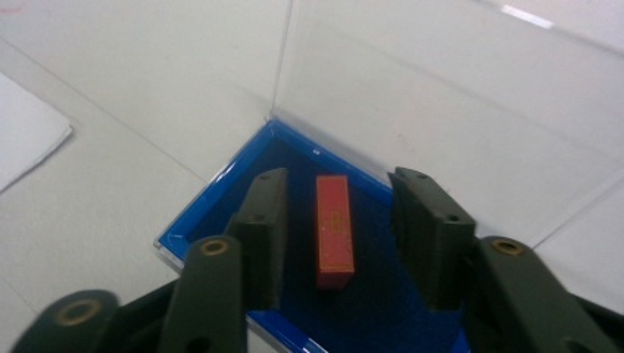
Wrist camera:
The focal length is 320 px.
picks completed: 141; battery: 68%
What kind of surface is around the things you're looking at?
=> A pale, off-white surface
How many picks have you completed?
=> I have completed 141 picks.
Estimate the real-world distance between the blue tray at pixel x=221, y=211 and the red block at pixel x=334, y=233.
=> Around 6.4 centimetres.
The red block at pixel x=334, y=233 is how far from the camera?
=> Roughly 10.8 centimetres.
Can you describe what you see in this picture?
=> A red block lies in a blue-bottomed container with clear sides, between my two dark gripper fingers.
